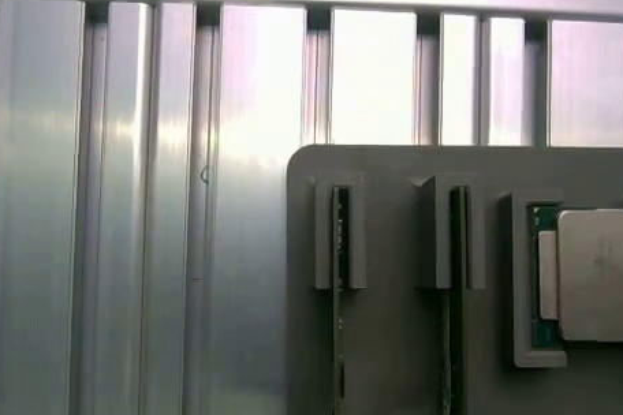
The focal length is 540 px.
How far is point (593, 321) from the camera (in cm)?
17.2
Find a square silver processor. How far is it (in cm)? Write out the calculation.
Pixel: (615, 250)
Edges: (614, 209), (616, 340)
Size in pixels = sqrt((616 - 614)^2 + (340 - 209)^2) = 131 px
True size: about 4.2 cm
Distance = focal length * true size / size in pixels = 540 * 4.2 / 131 = 17.3 cm
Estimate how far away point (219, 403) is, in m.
0.187
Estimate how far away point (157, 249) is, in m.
0.190
